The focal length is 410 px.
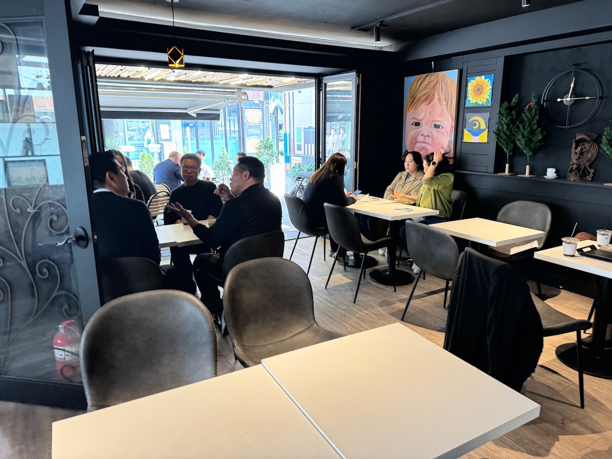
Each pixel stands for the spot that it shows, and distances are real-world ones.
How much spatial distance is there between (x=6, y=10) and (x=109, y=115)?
24.1 ft

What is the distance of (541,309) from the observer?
2.40 metres

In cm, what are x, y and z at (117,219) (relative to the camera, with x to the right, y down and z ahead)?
(-115, -6, 247)

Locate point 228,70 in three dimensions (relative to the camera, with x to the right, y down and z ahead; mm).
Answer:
(-966, -1973, 5055)

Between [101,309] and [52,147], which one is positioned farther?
[52,147]

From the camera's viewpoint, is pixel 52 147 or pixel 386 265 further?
pixel 386 265

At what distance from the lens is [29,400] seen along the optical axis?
2391 mm

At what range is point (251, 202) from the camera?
9.18ft

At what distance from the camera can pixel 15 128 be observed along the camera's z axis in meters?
2.11

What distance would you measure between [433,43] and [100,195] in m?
4.29

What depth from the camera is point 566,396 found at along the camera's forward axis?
2396 mm

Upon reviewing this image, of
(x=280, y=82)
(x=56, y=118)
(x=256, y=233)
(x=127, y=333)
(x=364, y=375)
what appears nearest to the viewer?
(x=364, y=375)

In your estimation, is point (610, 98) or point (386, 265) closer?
point (610, 98)

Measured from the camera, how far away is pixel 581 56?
12.8 feet

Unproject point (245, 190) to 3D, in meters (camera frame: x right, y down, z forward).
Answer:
(-0.42, -0.27, 2.82)

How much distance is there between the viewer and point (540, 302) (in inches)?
98.9

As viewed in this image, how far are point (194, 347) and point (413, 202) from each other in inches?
148

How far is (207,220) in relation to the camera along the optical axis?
366 centimetres

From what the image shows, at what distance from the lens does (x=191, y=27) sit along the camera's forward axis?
168 inches

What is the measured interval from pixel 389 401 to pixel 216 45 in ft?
13.9

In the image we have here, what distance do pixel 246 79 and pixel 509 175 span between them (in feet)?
16.4

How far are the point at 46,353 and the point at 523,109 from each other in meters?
4.78

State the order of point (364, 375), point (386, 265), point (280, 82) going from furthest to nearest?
point (280, 82) > point (386, 265) > point (364, 375)
